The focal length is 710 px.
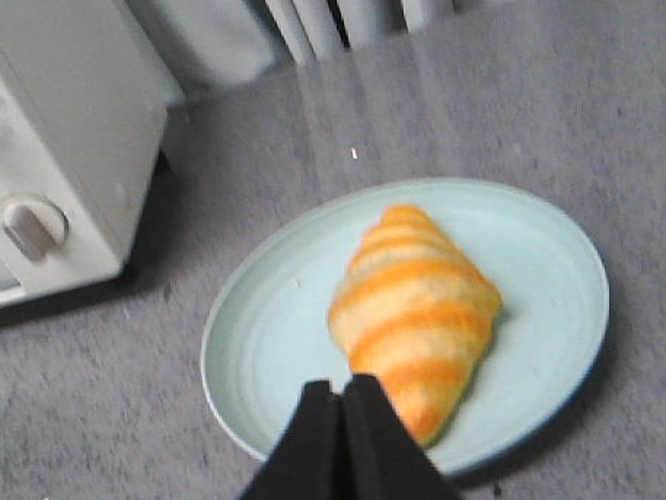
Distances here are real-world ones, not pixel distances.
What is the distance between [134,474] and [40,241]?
146 mm

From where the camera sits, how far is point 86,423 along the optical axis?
1.291ft

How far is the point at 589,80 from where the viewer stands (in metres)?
0.515

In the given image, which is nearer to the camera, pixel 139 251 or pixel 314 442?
pixel 314 442

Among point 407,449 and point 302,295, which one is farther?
point 302,295

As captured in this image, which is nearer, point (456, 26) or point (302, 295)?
point (302, 295)

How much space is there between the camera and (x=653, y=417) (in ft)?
0.976

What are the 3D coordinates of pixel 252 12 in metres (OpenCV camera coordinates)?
(-0.078, -0.230, 0.691)

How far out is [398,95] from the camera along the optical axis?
586mm

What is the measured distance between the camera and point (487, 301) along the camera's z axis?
0.335 metres

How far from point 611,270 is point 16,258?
13.39 inches

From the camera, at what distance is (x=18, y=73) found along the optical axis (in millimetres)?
383

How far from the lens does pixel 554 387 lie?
1.021 ft

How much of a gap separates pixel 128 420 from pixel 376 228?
0.551 feet

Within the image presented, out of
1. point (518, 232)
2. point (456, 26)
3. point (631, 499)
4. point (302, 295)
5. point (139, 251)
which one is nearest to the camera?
point (631, 499)

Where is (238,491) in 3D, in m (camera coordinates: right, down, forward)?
(-0.043, 0.111, 0.331)

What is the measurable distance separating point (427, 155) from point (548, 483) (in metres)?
0.267

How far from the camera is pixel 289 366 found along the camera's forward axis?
0.377 metres

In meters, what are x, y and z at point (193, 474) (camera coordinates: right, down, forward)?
(-0.067, 0.107, 0.347)

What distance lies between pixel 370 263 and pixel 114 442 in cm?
16.4

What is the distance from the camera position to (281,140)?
583 mm

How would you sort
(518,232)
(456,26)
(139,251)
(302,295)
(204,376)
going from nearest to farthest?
(204,376), (518,232), (302,295), (139,251), (456,26)

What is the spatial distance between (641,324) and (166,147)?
436 millimetres
